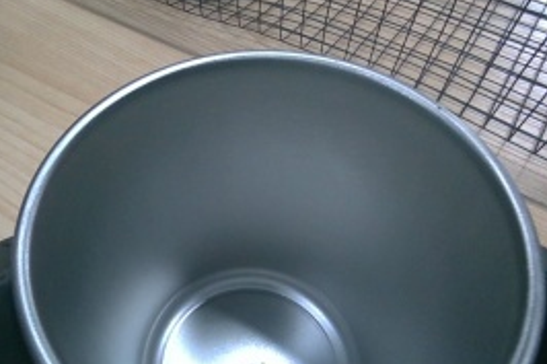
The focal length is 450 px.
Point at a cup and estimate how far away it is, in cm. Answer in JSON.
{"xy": [280, 262], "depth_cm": 12.0}
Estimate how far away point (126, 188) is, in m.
0.09
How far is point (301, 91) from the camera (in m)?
0.09
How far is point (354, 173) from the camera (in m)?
0.10
